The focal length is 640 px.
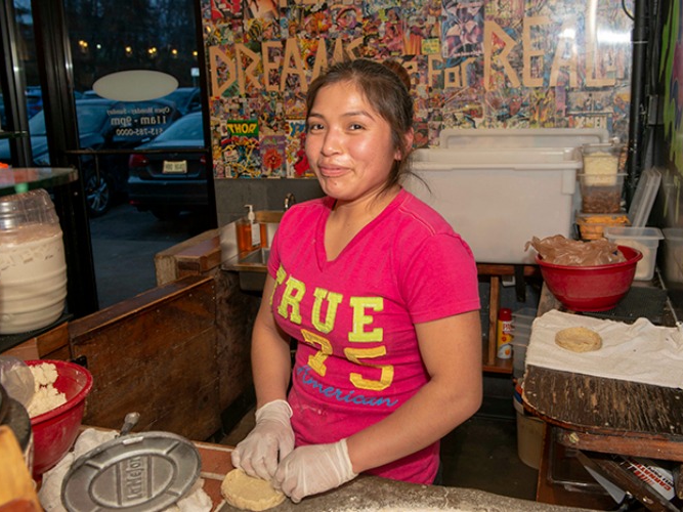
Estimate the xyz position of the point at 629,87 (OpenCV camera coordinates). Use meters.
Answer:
(1.52, -0.89, 3.39)

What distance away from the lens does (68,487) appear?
1212 mm

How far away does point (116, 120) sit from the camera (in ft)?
15.3

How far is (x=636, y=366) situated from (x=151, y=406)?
207cm

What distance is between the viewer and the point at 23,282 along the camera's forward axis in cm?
189

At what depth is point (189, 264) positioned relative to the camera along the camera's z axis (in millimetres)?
3338

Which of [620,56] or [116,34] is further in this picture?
[116,34]

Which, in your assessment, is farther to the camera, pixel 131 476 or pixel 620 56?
pixel 620 56

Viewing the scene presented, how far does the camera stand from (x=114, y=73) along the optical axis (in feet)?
15.1

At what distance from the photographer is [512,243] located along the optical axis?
299cm

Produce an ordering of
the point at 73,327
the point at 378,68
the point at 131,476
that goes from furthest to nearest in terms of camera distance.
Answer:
the point at 73,327 > the point at 378,68 > the point at 131,476

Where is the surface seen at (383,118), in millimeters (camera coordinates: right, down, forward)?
(97, -318, 1477)

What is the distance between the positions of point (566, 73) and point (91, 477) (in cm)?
314

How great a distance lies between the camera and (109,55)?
4.60 m

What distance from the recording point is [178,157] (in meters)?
4.57

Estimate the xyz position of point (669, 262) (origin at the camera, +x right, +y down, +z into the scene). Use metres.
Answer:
(1.23, 0.03, 2.42)

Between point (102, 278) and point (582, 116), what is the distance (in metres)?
4.41

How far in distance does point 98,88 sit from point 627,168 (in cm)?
360

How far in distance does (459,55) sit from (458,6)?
0.26m

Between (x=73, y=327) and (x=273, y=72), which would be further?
(x=273, y=72)

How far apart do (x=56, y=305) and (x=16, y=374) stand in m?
0.79

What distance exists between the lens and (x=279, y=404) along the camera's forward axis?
164cm

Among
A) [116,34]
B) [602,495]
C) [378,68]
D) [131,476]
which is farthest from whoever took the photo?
[116,34]
